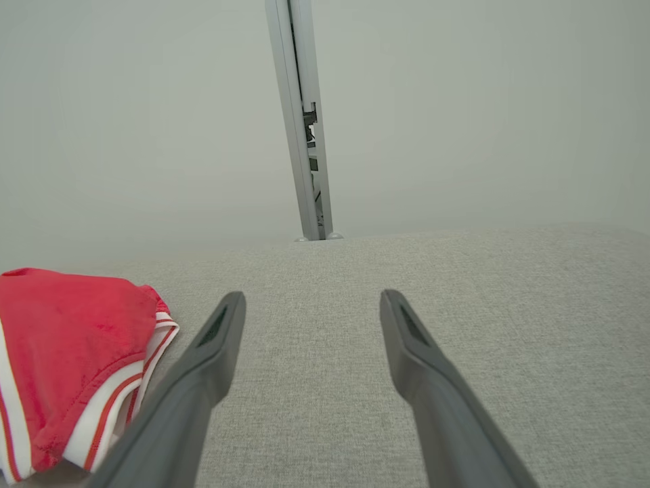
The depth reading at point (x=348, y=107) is 24.7 inches.
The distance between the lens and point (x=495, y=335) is 9.5 inches.
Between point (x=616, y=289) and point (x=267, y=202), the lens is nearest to point (x=616, y=289).
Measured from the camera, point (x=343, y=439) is 7.0 inches away.
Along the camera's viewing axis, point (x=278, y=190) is 27.2 inches out.
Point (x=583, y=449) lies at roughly 6.5 inches from the camera.
